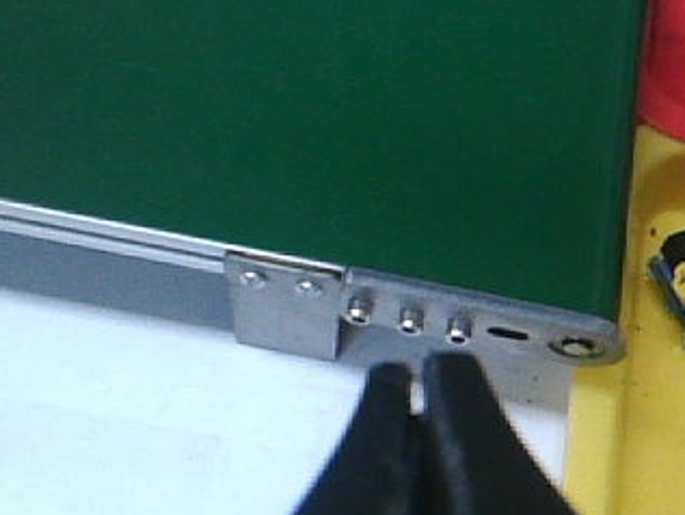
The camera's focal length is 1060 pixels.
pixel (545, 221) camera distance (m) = 0.301
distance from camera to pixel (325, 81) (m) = 0.319
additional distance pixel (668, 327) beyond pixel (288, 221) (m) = 0.059
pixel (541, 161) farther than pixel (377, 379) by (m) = 0.200
